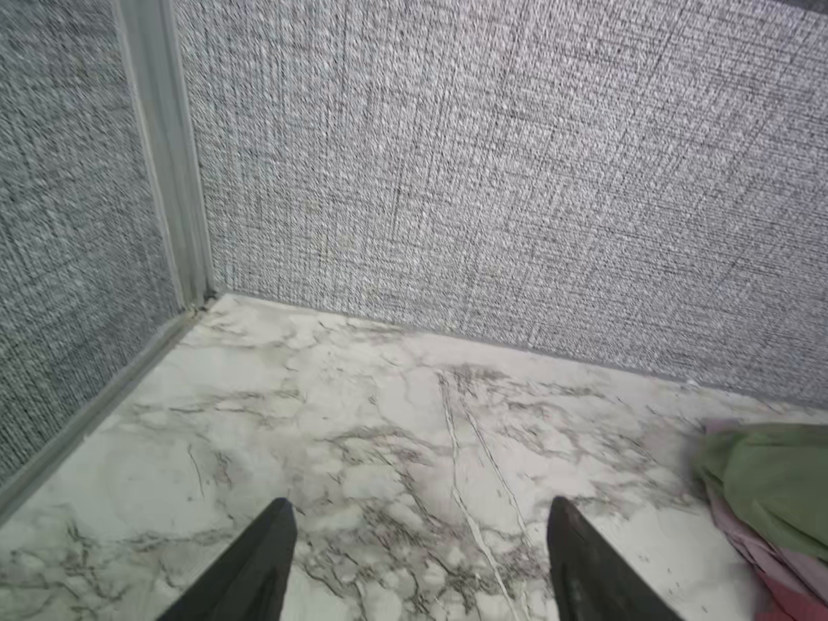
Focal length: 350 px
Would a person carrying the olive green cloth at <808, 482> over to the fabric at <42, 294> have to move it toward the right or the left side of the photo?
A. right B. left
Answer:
B. left
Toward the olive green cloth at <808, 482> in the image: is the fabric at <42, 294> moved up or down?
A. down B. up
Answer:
A. down
